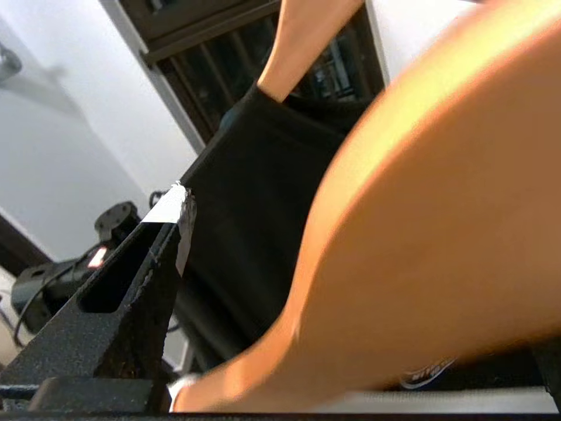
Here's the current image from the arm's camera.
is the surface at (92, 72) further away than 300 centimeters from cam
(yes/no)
No
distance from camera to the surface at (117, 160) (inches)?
Roughly 62.1 inches from the viewpoint.
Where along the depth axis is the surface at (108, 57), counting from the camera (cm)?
Depth: 134.7 centimeters.
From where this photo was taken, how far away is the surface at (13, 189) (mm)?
Roughly 1148 millimeters.
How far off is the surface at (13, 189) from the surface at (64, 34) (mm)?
Best guess: 549 millimeters.
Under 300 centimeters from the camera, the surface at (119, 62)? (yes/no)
Yes
